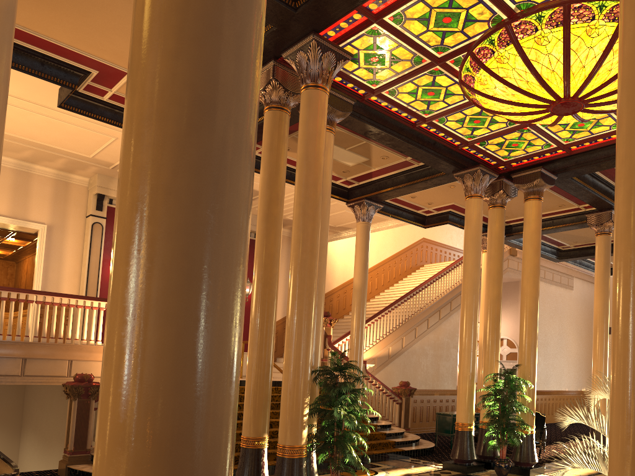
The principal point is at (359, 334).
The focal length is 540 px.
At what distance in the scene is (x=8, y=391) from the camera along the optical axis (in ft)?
54.8

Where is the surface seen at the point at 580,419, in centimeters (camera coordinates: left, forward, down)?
(-185, 452, 72)

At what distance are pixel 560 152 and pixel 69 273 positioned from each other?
1142cm

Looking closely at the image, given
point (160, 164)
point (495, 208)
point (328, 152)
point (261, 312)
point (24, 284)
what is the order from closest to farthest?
1. point (160, 164)
2. point (261, 312)
3. point (328, 152)
4. point (495, 208)
5. point (24, 284)

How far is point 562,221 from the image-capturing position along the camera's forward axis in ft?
47.5

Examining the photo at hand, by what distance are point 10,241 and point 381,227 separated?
33.0 feet

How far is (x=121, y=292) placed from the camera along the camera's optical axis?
1319mm

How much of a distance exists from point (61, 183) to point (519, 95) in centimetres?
1098

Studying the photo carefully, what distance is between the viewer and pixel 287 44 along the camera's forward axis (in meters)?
6.77

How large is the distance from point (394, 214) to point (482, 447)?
6597mm

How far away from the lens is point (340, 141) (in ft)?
33.8

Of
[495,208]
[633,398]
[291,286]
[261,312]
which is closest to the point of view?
[633,398]

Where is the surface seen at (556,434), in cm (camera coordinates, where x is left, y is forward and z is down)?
(-651, 1771, 331)

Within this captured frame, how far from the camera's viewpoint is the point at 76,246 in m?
13.3

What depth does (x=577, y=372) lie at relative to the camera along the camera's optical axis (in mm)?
23854

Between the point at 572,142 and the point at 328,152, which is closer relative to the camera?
the point at 328,152

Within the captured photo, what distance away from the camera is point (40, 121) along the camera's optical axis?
1026cm

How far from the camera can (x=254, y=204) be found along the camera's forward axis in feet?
49.1

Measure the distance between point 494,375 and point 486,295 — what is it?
201 cm

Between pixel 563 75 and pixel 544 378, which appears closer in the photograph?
pixel 563 75

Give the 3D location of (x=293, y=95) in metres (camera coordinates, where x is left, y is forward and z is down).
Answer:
(0.96, 7.39, -3.27)

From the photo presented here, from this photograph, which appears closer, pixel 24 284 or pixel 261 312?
pixel 261 312

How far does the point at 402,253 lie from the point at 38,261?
1289 cm
